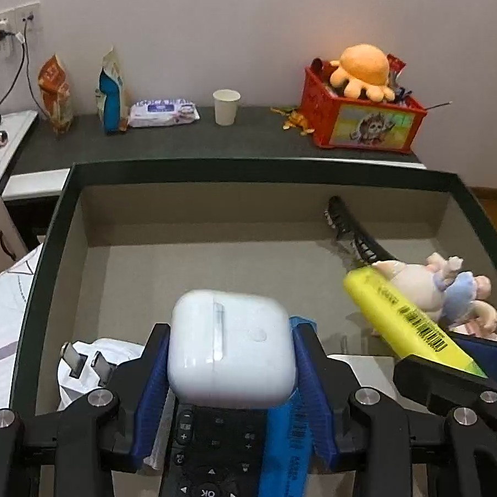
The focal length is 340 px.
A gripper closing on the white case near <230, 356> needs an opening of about 4 centimetres.
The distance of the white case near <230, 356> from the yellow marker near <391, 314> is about 8 centimetres.
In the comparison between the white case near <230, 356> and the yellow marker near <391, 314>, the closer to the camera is the white case.
